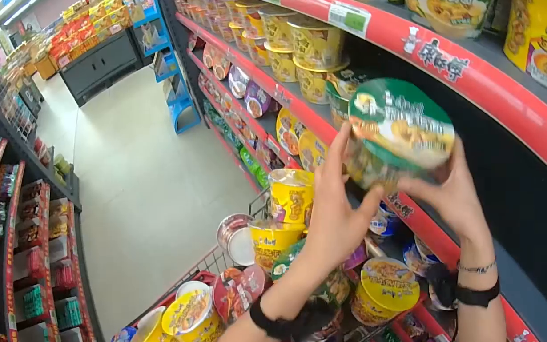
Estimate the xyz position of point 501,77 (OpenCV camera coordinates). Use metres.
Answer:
(0.230, -0.102, 0.196)

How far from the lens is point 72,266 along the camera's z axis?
1.31 m

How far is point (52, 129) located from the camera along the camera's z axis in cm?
224.9

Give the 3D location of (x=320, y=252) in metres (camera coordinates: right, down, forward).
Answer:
(0.047, 0.082, 0.266)

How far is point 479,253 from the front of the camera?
24.4cm

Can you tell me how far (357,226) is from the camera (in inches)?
10.57

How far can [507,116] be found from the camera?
0.20 m

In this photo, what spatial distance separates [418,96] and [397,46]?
0.230ft

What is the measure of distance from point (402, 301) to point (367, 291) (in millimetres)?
72

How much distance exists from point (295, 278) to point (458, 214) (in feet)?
0.65

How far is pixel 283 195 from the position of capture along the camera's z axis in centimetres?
62.6

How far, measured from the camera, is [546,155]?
16.7 centimetres

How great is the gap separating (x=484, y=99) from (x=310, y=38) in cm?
37.4

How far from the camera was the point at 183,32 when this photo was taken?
4.719ft

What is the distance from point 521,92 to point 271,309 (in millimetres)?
359

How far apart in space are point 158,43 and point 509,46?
1.83 m

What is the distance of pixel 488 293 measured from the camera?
238 mm

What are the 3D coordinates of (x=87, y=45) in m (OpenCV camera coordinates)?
(-1.941, -1.306, 2.127)
